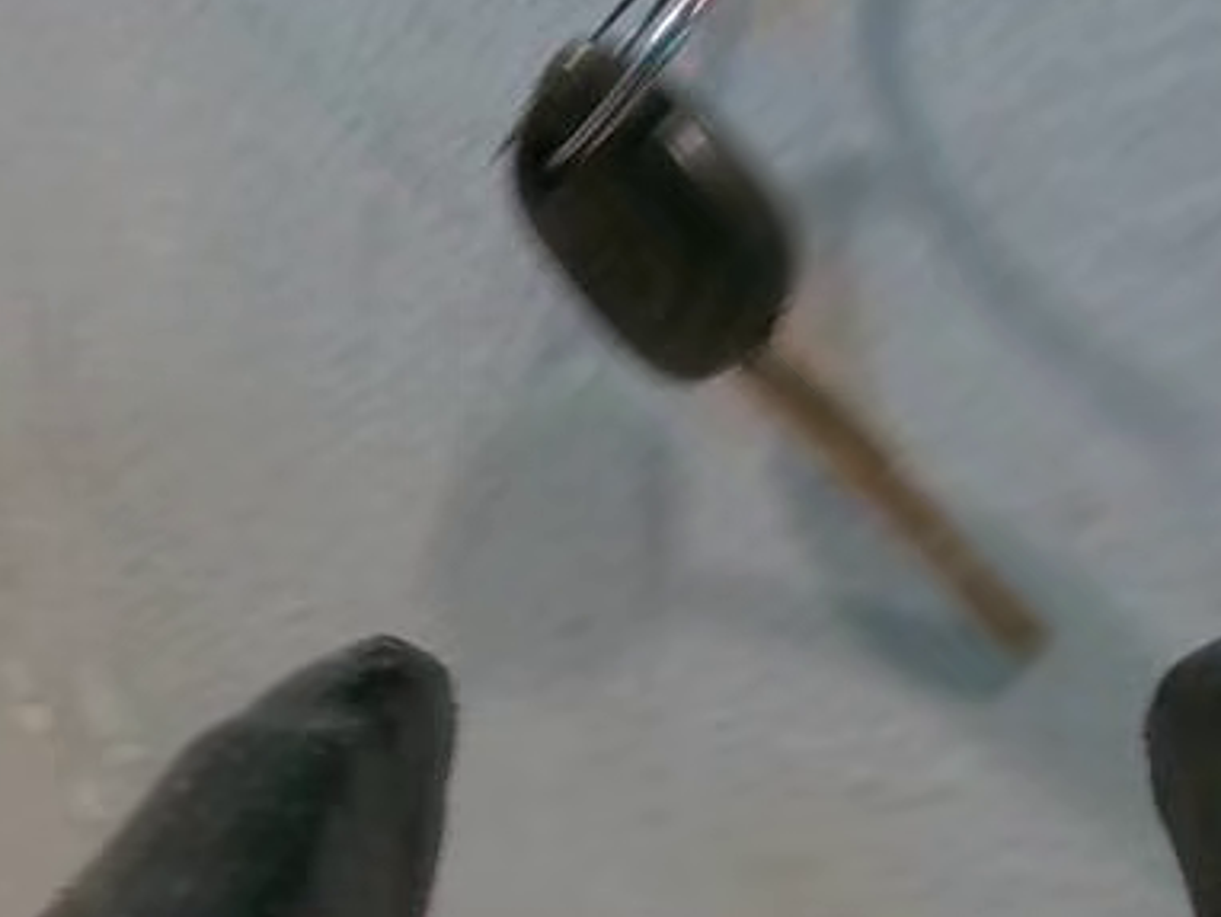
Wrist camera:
Input: Along its longest axis, how long is the dark key located at (669, 234)? Round it. Reply in plain English.
Output: Approximately 0.04 metres.
Input: Tell me if the dark key located at (669, 234) is wider than 0.0099 metres. (yes/no)
Output: Yes
Input: Please report the distance between the lens and the dark key located at (669, 234). Round it. Reply in plain English.
Output: It's about 0.14 metres away.
